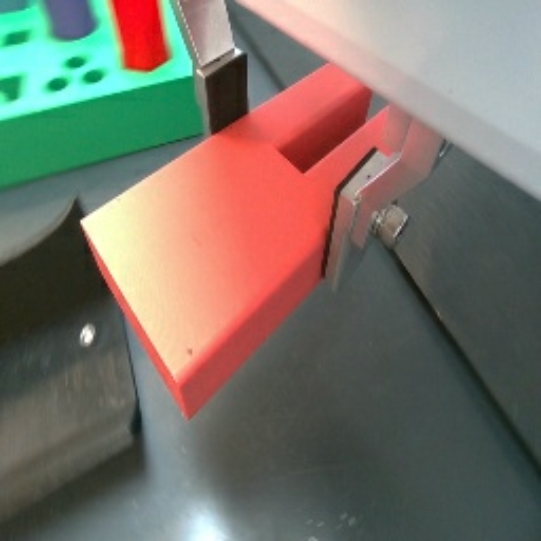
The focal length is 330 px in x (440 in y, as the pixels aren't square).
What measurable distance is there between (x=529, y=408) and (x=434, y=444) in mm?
55

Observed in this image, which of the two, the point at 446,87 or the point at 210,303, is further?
the point at 210,303

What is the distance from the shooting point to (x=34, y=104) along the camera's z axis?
0.28 meters

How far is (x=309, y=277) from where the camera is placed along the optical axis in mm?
138

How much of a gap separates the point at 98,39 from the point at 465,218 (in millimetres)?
368

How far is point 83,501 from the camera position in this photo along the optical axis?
0.18 metres

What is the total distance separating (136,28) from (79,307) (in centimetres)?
18.8

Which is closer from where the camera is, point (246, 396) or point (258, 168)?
point (258, 168)

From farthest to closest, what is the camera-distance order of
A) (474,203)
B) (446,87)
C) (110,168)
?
(110,168) → (474,203) → (446,87)

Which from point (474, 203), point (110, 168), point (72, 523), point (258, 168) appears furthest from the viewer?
point (110, 168)

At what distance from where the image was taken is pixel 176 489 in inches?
7.38

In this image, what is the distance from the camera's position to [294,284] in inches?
5.12

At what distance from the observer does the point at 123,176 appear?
315 millimetres

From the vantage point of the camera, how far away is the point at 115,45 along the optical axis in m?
0.33

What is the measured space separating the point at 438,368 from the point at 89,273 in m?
0.24

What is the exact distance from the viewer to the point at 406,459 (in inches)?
7.66

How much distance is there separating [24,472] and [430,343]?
253 mm

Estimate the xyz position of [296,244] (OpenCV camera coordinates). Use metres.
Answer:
(0.013, -0.008, 0.128)

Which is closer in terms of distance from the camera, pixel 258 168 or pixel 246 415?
pixel 258 168

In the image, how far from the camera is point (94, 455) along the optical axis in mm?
161

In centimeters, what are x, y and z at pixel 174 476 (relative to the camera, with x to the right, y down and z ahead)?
(-5.2, 9.0, 19.1)

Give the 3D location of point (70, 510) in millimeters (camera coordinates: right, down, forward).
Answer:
(-108, 100, 182)

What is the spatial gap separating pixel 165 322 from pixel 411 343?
0.18 meters
